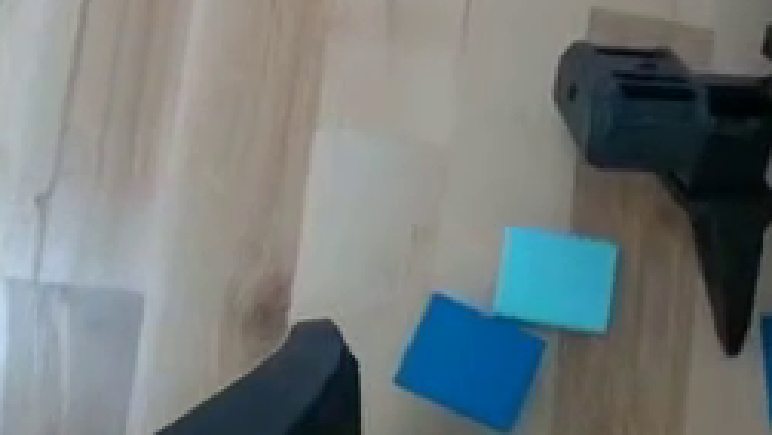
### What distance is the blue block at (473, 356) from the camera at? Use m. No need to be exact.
0.30

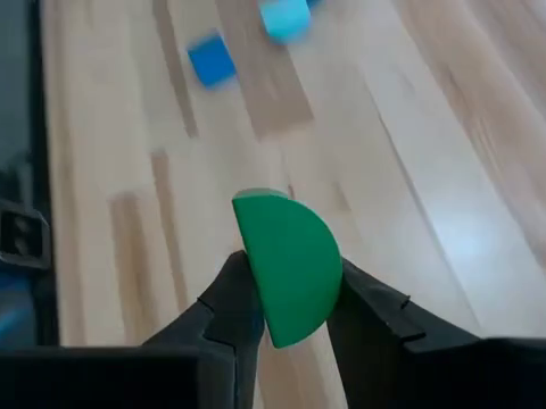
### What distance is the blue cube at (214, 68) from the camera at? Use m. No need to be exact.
0.30

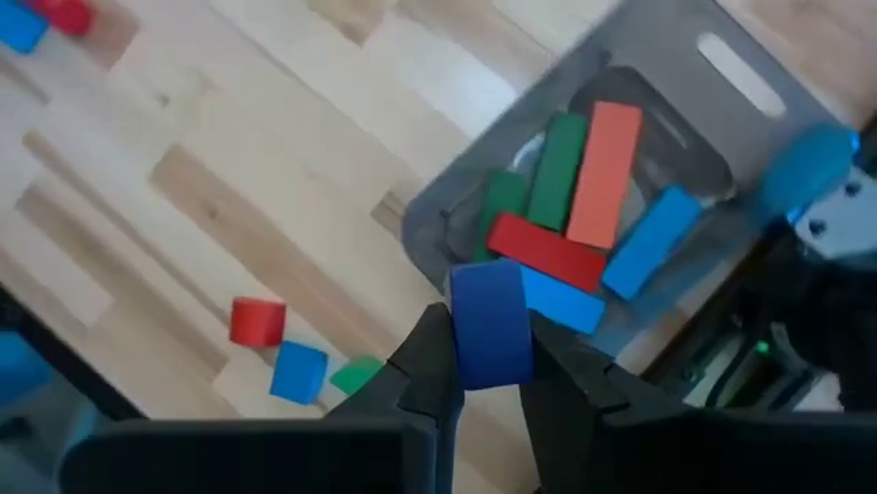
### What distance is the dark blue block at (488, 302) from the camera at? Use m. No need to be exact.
0.09

